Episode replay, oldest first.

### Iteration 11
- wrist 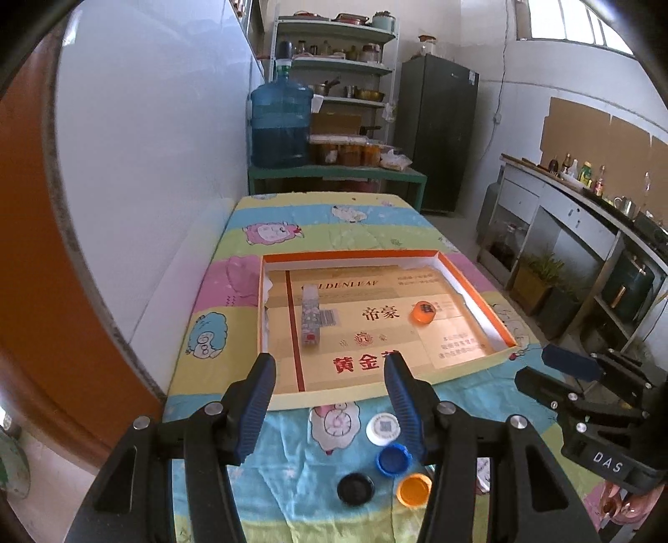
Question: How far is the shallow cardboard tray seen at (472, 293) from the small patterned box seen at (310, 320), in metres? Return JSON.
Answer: {"result_m": 0.242}

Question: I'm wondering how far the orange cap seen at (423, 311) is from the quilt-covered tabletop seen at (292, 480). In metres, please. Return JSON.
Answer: {"result_m": 0.248}

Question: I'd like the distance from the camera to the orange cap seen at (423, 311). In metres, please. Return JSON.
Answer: {"result_m": 0.316}


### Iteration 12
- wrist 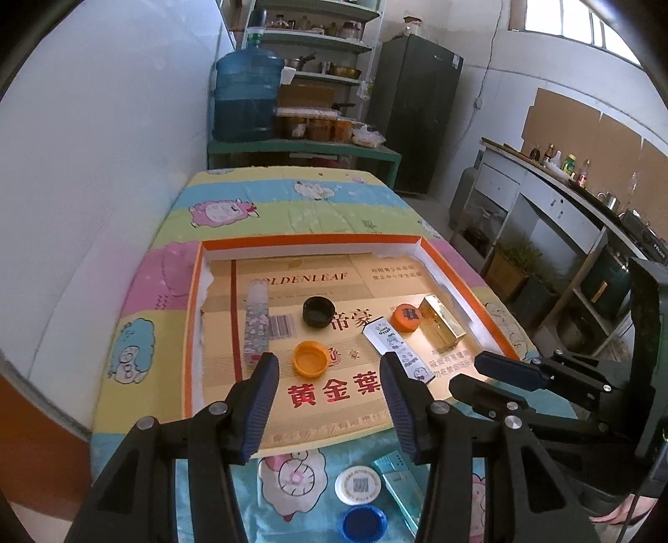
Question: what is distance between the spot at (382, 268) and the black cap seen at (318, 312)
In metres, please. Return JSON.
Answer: {"result_m": 0.128}

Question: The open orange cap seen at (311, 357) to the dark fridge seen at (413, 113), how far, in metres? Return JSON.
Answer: {"result_m": 2.148}

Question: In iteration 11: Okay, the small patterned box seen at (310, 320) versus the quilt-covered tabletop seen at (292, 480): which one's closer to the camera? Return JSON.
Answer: {"result": "quilt-covered tabletop"}

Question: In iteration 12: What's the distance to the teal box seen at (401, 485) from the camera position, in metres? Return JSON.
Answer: {"result_m": 0.136}

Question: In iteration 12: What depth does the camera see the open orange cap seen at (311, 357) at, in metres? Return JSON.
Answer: {"result_m": 0.209}

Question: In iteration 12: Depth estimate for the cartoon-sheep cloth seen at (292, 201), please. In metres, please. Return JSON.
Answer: {"result_m": 0.452}

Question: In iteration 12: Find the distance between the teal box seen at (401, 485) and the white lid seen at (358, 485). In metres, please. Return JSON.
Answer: {"result_m": 0.031}

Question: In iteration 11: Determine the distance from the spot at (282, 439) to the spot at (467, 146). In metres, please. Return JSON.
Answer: {"result_m": 2.493}

